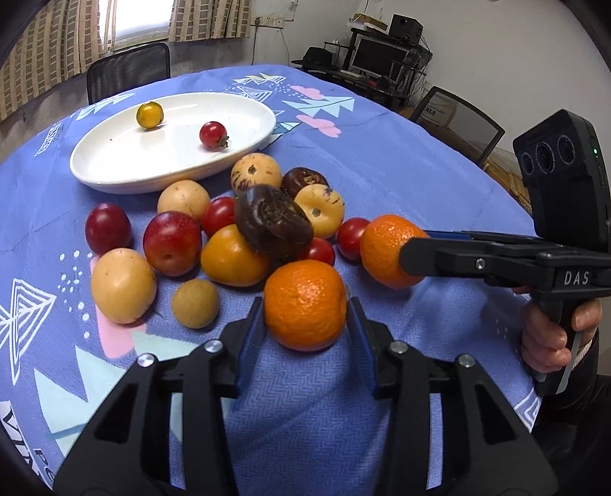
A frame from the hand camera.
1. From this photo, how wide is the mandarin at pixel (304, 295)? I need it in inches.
A grasp on the mandarin at pixel (304, 295) requires a jaw opening of about 1.6 in.
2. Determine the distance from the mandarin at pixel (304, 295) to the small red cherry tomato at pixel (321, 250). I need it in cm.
The vector from the mandarin at pixel (304, 295) to the small red cherry tomato at pixel (321, 250) has a length of 4.7 cm.
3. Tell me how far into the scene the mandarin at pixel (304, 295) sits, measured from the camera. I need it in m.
Along the camera's viewing axis, the mandarin at pixel (304, 295) is 0.100 m out.
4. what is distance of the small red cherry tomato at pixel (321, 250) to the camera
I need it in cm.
In camera coordinates, the small red cherry tomato at pixel (321, 250) has a depth of 14.2 cm.
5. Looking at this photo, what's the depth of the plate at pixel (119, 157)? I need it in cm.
In camera coordinates, the plate at pixel (119, 157) has a depth of 19.9 cm.
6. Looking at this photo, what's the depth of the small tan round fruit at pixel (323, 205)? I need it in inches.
Seen from the camera, the small tan round fruit at pixel (323, 205) lies at a depth of 6.3 in.
